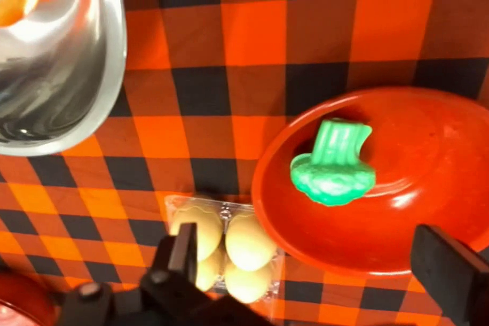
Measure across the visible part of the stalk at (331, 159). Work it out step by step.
Real size: about 5.8 cm
Opposite edges: (328, 119), (335, 205)
Size in the image = sqrt((335 - 328)^2 + (205 - 119)^2) = 86 px
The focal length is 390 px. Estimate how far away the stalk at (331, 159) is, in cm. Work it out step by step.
Depth = focal length * real size / size in the image = 390 * 5.8 / 86 = 26.3 cm
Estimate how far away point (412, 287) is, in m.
0.384
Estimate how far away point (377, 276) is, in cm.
29.5
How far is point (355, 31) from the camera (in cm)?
23.8
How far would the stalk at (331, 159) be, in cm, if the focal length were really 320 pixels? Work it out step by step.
Depth = focal length * real size / size in the image = 320 * 5.8 / 86 = 21.6 cm
